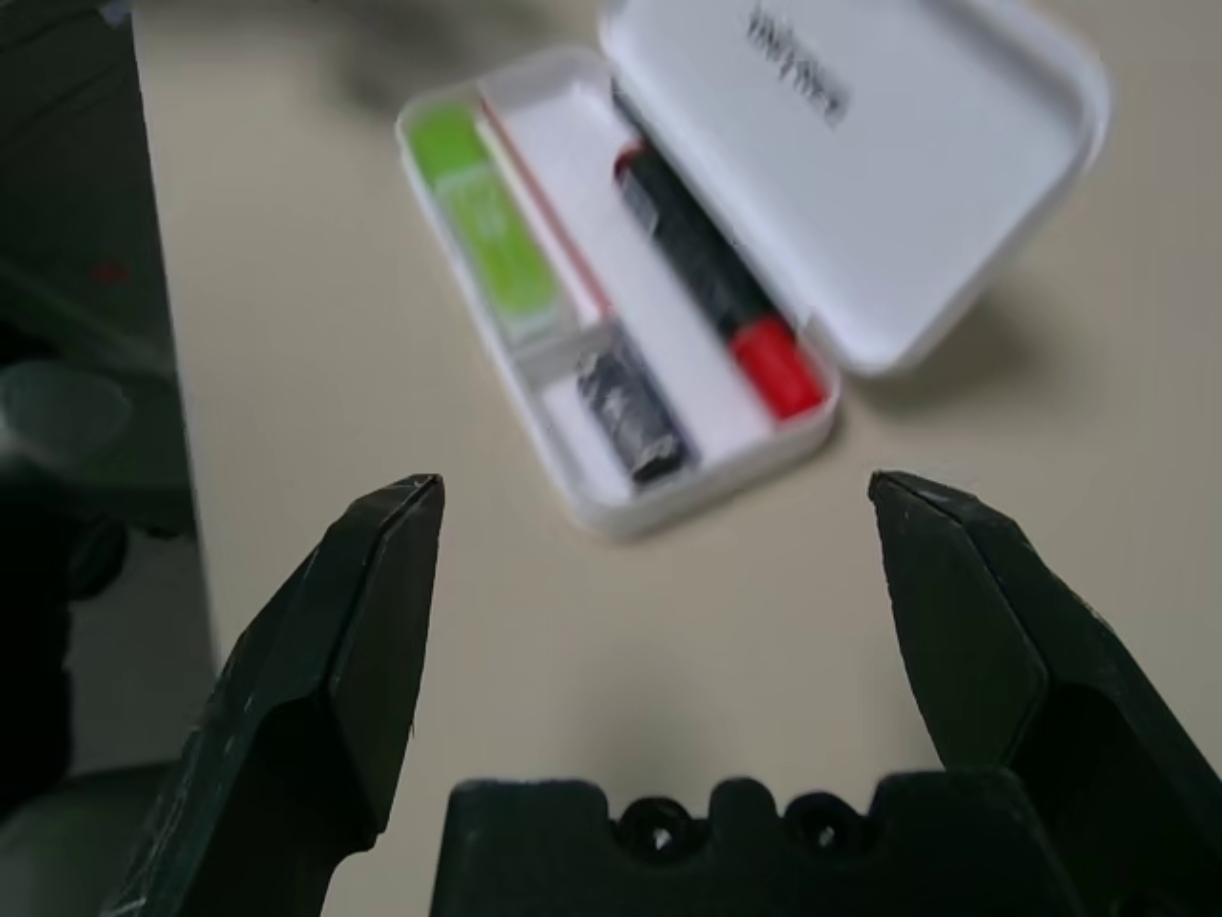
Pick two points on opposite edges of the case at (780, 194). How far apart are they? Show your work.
Actual size ~ 17.1 cm
Endpoints: (483, 340), (1082, 47)
Size in pixels = sqrt((1082 - 483)**2 + (340 - 47)**2) = 667 px
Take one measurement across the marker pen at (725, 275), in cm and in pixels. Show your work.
Actual size ~ 1.8 cm
Endpoints: (694, 298), (742, 264)
Size in pixels = sqrt((742 - 694)**2 + (298 - 264)**2) = 59 px
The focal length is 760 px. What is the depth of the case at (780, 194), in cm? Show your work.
Depth = focal length * actual size / size in pixels = 760 * 17.1 / 667 = 19.5 cm
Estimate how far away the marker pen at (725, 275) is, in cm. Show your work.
Depth = focal length * actual size / size in pixels = 760 * 1.8 / 59 = 23.2 cm
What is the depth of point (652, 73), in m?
0.28
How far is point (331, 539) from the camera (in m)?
0.10
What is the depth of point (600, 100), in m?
0.30
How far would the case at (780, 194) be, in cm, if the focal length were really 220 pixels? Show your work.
Depth = focal length * actual size / size in pixels = 220 * 17.1 / 667 = 5.6 cm
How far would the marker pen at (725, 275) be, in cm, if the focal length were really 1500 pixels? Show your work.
Depth = focal length * actual size / size in pixels = 1500 * 1.8 / 59 = 45.8 cm
